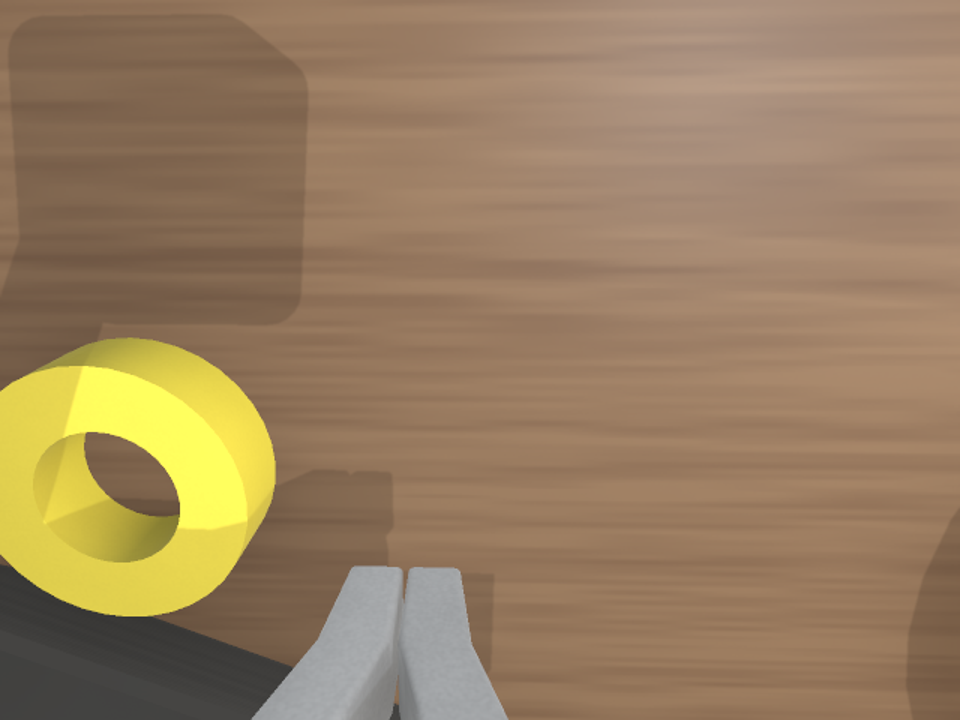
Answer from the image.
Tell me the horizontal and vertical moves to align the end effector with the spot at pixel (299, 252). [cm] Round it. left by 3; up by 5
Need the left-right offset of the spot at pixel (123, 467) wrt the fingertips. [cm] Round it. left by 7
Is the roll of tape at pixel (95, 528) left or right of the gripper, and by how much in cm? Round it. left by 8
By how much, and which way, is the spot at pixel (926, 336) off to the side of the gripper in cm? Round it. right by 11
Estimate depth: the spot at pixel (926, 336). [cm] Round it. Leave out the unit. 15
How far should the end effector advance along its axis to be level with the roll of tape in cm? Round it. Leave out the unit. 5
